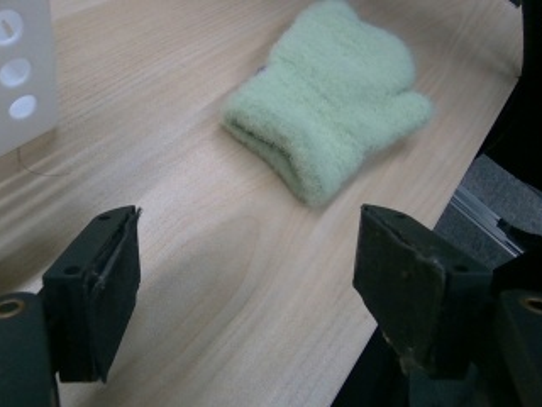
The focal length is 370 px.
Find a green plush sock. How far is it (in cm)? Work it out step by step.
Location: (329, 105)
Endpoints: (275, 48), (380, 149)
Size in the image = √((380 − 275)² + (149 − 48)²) = 146 px
Physical size ≈ 7.0 cm
Distance = focal length × physical size ÷ size in the image = 370 × 7.0 ÷ 146 = 17.7 cm
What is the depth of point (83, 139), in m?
0.143
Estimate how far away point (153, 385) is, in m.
0.111
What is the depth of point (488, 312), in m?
0.064
